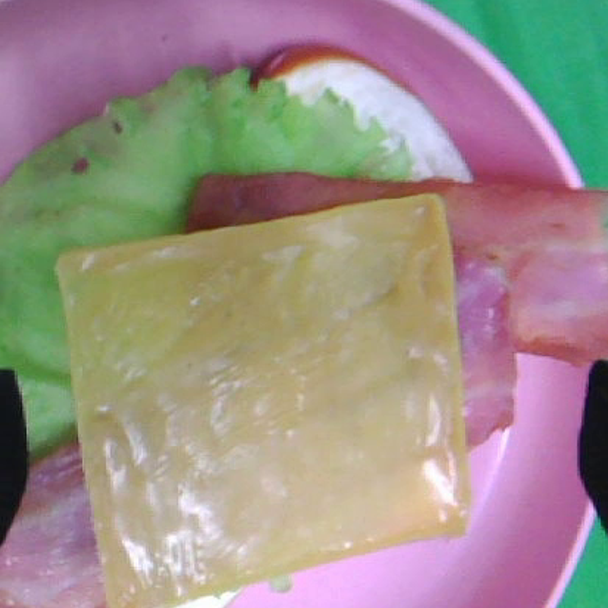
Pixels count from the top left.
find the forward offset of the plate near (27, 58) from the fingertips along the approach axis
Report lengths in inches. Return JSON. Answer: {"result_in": 2.2}
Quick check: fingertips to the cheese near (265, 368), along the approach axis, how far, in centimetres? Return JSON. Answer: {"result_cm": 4.0}
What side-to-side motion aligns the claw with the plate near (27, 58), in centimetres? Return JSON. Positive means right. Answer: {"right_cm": -5.8}
